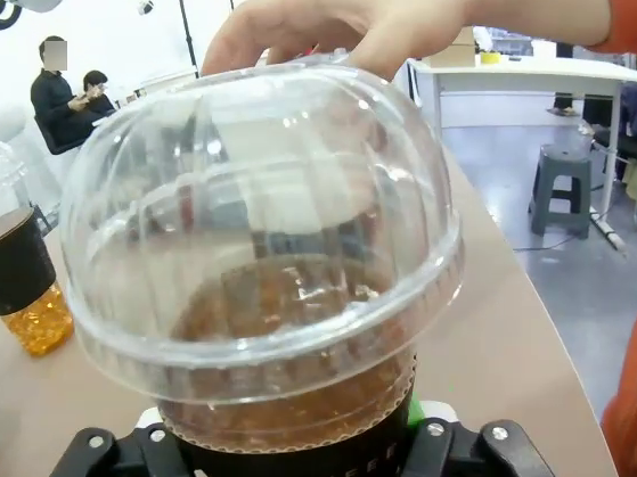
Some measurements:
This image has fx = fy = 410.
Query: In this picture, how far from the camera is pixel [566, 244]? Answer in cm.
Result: 182.2
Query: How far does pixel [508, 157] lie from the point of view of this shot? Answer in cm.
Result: 299.2
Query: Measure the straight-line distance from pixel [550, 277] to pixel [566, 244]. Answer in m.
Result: 0.317
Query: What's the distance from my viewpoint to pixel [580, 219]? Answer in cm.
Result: 185.1
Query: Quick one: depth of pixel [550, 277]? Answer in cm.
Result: 163.7
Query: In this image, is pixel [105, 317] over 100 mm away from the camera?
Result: No
